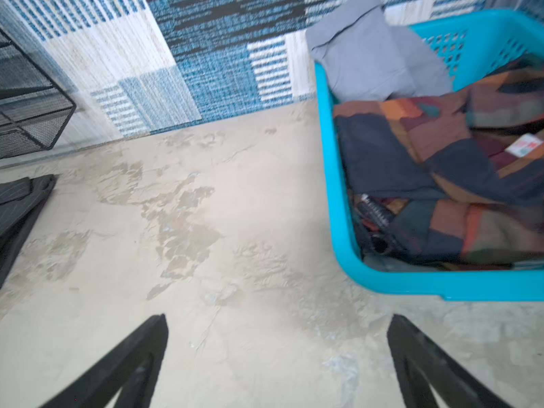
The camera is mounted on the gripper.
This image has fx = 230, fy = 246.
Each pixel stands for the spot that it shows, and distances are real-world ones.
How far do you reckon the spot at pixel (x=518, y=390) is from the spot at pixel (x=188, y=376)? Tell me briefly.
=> I'd say 29.1 cm.
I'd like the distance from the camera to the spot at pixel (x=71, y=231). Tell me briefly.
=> 40.0 cm or so.
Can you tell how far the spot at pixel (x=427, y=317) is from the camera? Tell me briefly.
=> Around 22.0 cm.
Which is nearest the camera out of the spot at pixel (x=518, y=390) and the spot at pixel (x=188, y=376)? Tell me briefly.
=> The spot at pixel (x=518, y=390) is nearer.
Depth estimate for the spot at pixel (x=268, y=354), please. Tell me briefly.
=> It's roughly 23.4 cm from the lens.
